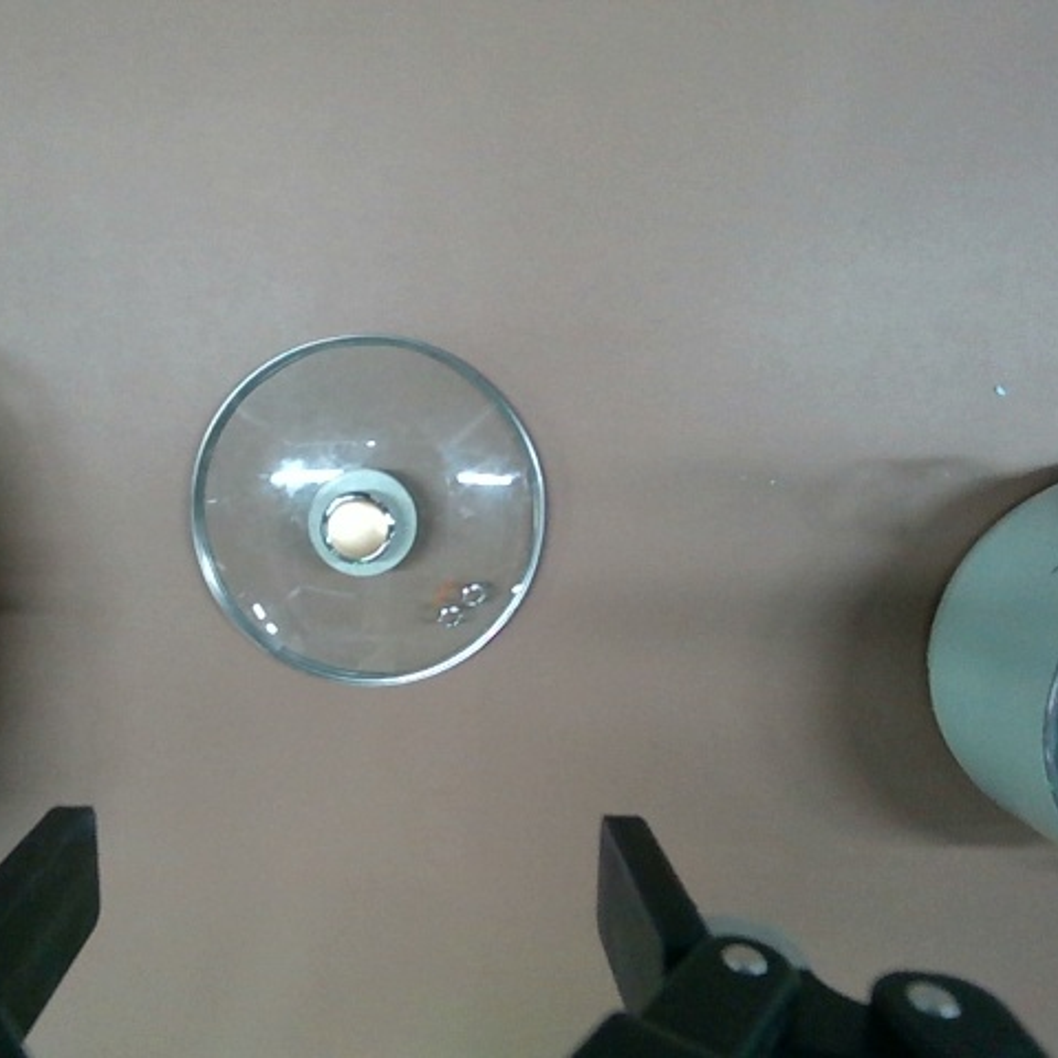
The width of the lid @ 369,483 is 24.0 cm.
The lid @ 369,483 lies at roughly 54.3 cm from the camera.
